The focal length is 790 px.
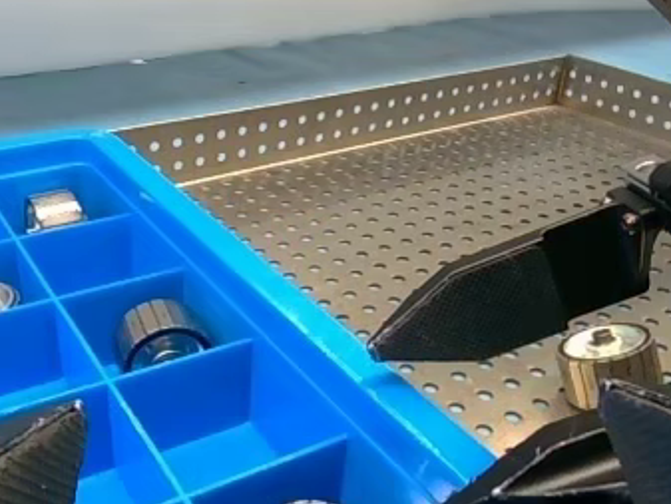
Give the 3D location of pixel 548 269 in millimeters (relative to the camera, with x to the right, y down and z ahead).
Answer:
(50, 5, 190)

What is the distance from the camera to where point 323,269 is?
0.40m

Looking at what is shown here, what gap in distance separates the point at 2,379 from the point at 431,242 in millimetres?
247

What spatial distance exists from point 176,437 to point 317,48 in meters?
0.54

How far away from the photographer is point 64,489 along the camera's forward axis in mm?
92

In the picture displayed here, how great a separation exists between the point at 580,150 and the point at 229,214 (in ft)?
0.89

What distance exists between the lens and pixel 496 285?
189 mm

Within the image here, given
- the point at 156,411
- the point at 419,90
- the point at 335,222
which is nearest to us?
the point at 156,411

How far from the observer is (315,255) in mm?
414

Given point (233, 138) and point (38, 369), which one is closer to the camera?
point (38, 369)

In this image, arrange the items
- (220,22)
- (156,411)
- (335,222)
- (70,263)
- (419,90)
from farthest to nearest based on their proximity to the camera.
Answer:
(220,22) → (419,90) → (335,222) → (70,263) → (156,411)

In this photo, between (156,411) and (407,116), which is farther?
(407,116)

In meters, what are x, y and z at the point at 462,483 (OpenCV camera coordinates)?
(0.029, 0.053, 0.178)

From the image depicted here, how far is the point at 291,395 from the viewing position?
0.792ft

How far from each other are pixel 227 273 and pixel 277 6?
0.52 meters

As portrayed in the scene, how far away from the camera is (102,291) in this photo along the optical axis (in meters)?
0.28

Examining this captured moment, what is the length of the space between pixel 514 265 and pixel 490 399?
13.8 cm

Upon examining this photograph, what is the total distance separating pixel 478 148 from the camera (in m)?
0.57

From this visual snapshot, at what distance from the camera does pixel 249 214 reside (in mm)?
452

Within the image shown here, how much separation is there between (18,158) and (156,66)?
32.8 cm

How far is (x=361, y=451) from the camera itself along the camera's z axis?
0.21 metres

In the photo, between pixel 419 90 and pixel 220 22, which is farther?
pixel 220 22

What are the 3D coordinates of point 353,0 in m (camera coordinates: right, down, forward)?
(0.016, -0.239, 0.770)
